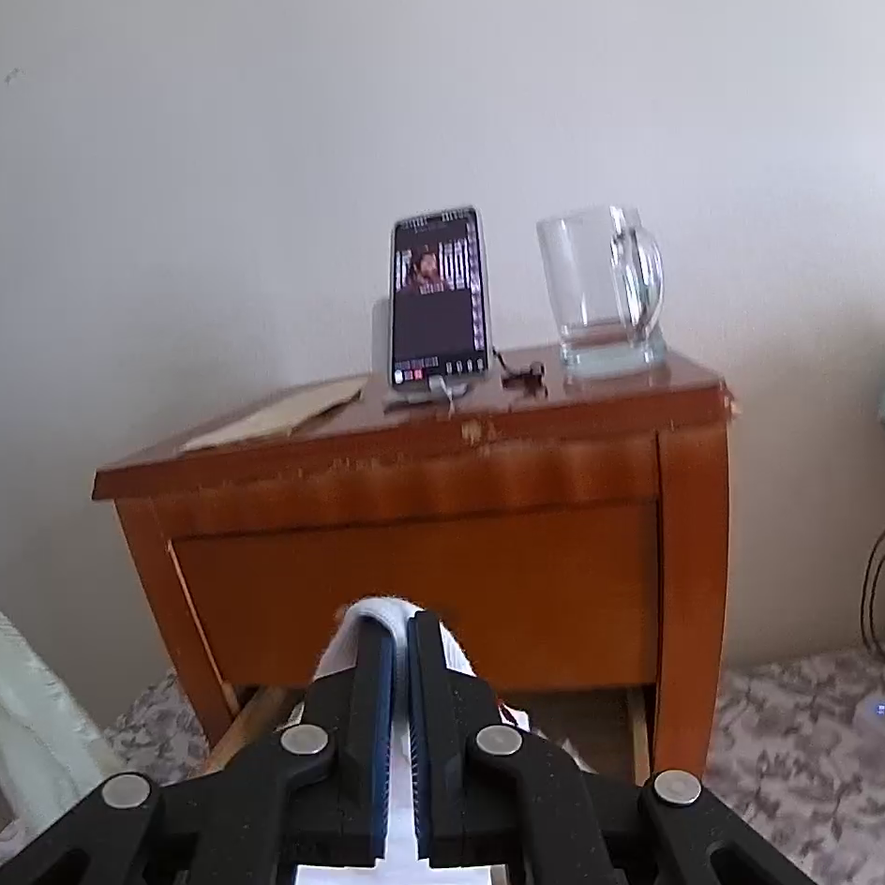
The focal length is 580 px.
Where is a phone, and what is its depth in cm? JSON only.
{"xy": [441, 296], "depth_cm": 42.2}
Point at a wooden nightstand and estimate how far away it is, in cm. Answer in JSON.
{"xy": [429, 526], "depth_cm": 39.0}
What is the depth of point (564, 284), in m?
0.406
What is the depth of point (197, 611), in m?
0.482
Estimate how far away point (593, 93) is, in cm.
56.7
